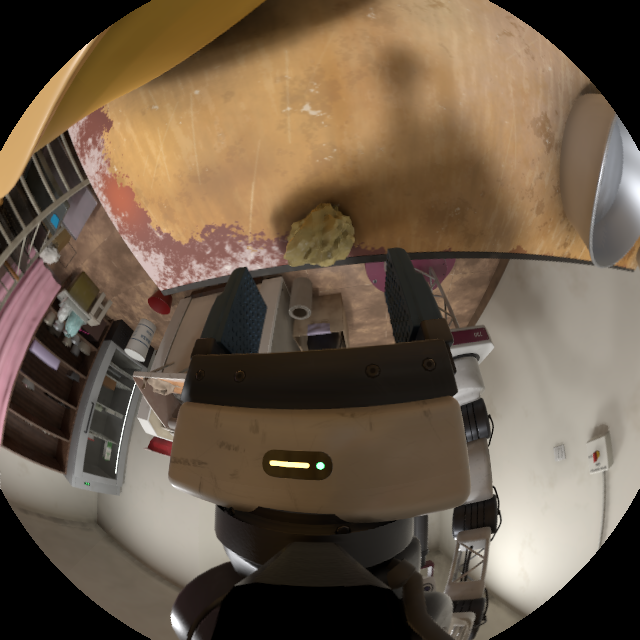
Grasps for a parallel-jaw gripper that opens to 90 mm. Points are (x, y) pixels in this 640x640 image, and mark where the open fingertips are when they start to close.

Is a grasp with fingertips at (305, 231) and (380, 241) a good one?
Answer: No

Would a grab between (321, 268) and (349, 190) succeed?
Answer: Yes

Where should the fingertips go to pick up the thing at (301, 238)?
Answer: [[272, 231], [367, 233]]

